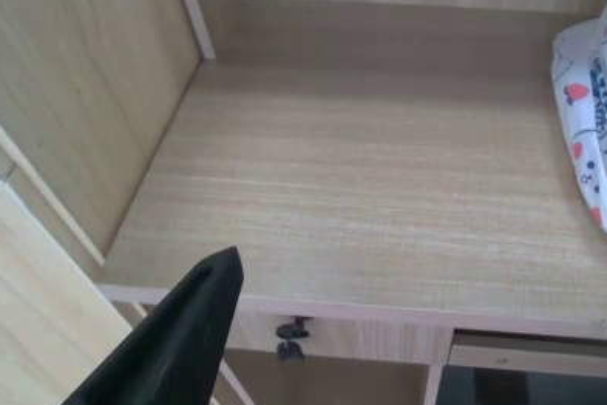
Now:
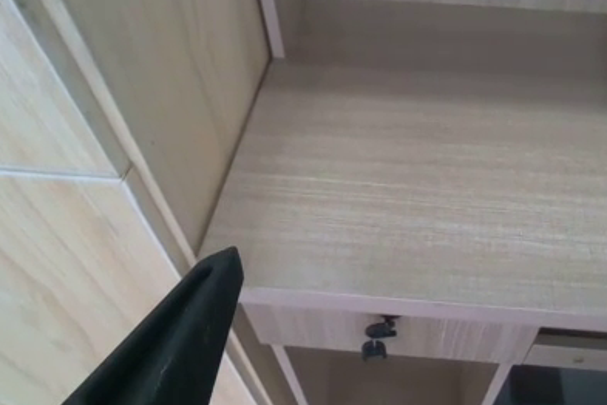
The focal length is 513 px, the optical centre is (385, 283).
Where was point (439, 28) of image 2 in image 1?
[374, 28]
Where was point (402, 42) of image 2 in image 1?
[335, 42]
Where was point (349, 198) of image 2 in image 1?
[263, 199]
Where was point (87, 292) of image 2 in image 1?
[2, 294]
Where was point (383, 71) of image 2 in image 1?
[313, 72]
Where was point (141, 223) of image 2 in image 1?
[34, 225]
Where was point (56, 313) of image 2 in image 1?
out of view
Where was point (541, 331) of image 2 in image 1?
[456, 332]
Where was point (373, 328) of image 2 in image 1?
[283, 329]
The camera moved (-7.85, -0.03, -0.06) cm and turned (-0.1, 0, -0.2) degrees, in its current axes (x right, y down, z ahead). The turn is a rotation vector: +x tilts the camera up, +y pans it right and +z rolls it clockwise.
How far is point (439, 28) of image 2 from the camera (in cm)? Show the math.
Same point in image 1: (374, 28)
Lens distortion: small
With the camera's turn undone = (374, 28) rotated by (0.1, 0, 0.2) degrees = (375, 27)
Shift in x = 375 - 439 = -64 px
Pixels from centre = 375 - 385 = -10 px
Depth = (focal length · move right - pixels from centre · move ahead) / shift = (513 · (-7.85) - (-10) · (-0.06)) / (-64) = (-4027.05 - 0.6) / (-64) = -4027.65 / (-64) = 62.9 cm
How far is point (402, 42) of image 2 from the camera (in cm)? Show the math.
Same point in image 1: (335, 42)
Lens distortion: small
With the camera's turn undone = (335, 42) rotated by (0.1, 0, 0.2) degrees = (336, 41)
Shift in x = 336 - 402 = -66 px
Pixels from centre = 336 - 385 = -49 px
Depth = (focal length · move right - pixels from centre · move ahead) / shift = (513 · (-7.85) - (-49) · (-0.06)) / (-66) = (-4027.05 - 2.94) / (-66) = -4029.99 / (-66) = 61.1 cm
